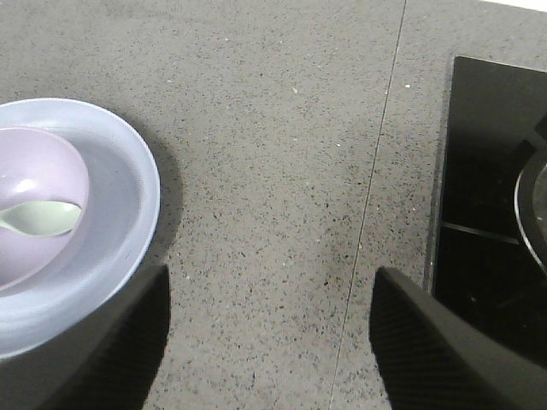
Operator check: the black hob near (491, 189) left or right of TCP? right
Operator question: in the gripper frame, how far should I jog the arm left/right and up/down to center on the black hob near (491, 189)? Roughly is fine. right 19 cm, then down 6 cm
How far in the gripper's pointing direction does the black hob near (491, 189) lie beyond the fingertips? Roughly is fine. 24 cm
